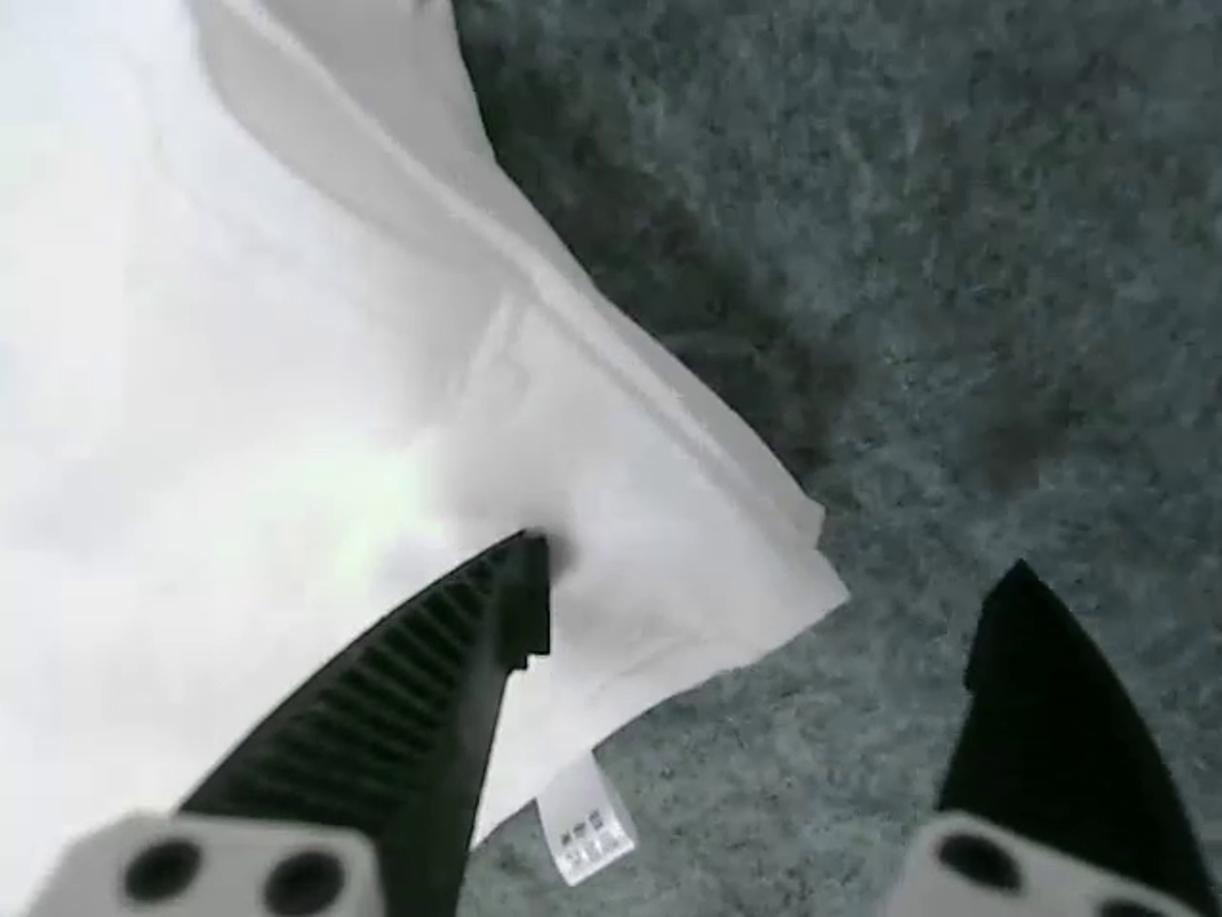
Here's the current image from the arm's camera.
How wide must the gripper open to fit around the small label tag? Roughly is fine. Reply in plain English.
Close to 14 millimetres.
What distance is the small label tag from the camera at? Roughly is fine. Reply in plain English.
The small label tag sits about 147 millimetres away.
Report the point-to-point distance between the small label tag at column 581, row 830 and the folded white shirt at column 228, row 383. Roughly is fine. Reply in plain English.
Approximately 92 millimetres.
